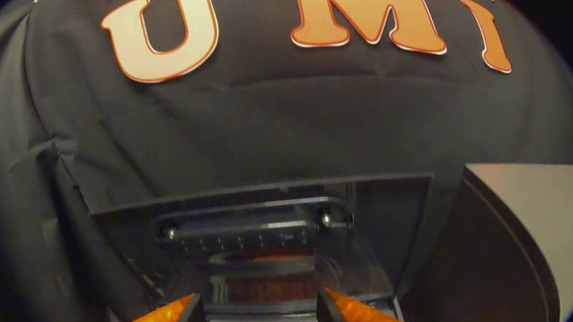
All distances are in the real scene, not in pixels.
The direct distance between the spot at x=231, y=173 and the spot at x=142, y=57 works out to 0.41 m.
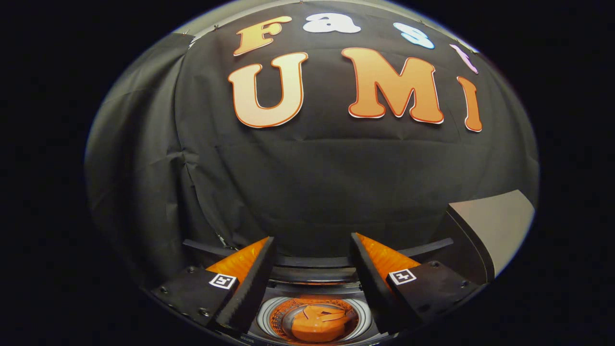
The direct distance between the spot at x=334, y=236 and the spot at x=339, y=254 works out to 0.16 m.
